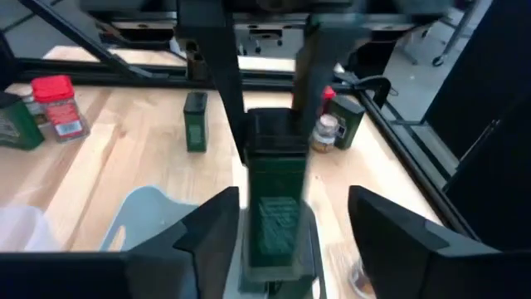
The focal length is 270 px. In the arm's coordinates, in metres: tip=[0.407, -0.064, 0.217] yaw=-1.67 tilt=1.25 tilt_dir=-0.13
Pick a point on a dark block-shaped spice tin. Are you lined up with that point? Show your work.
Dark block-shaped spice tin: at (275, 195)
Where the gripper would land if it went straight down: (276, 271)
Error right in the picture ≈ -0.006 m
Error up in the picture ≈ 0.016 m
Picture right, in the arm's axes = (cos(yaw), sin(yaw)) = (cos(-1.67), sin(-1.67)) = (-0.099, -0.995)
Picture up, in the arm's axes = (-sin(yaw), cos(yaw)) = (0.995, -0.099)
Move = error right × picture right + error up × picture up = -0.006 × (-0.099, -0.995) + 0.016 × (0.995, -0.099) = (0.017, 0.004) m
Target = tip + move = (0.407, -0.064) + (0.017, 0.004) = (0.424, -0.060) m
Length of the move = √(0.017² + 0.004²) = 0.017 m
Lined up (within 0.02 m)? 0.017 < 0.02, so yes
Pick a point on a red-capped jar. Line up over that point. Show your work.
Red-capped jar: at (56, 104)
Where the gripper would land if it went straight down: (276, 271)
Error right in the picture ≈ -0.303 m
Error up in the picture ≈ 0.264 m
Picture right, in the arm's axes = (cos(yaw), sin(yaw)) = (cos(-1.67), sin(-1.67)) = (-0.099, -0.995)
Picture up, in the arm's axes = (-sin(yaw), cos(yaw)) = (0.995, -0.099)
Move = error right × picture right + error up × picture up = -0.303 × (-0.099, -0.995) + 0.264 × (0.995, -0.099) = (0.293, 0.275) m
Target = tip + move = (0.407, -0.064) + (0.293, 0.275) = (0.700, 0.211) m
Length of the move = √(0.293² + 0.275²) = 0.402 m
Already lined up (within 0.02 m)? 0.402 ≥ 0.02, so no
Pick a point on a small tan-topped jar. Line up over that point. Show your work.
Small tan-topped jar: at (325, 133)
Where the gripper would land if it went straight down: (276, 271)
Error right in the picture ≈ 0.102 m
Error up in the picture ≈ 0.295 m
Picture right, in the arm's axes = (cos(yaw), sin(yaw)) = (cos(-1.67), sin(-1.67)) = (-0.099, -0.995)
Picture up, in the arm's axes = (-sin(yaw), cos(yaw)) = (0.995, -0.099)
Move = error right × picture right + error up × picture up = 0.102 × (-0.099, -0.995) + 0.295 × (0.995, -0.099) = (0.283, -0.131) m
Target = tip + move = (0.407, -0.064) + (0.283, -0.131) = (0.690, -0.195) m
Length of the move = √(0.283² + (-0.131)²) = 0.312 m
Already lined up (within 0.02 m)? 0.312 ≥ 0.02, so no
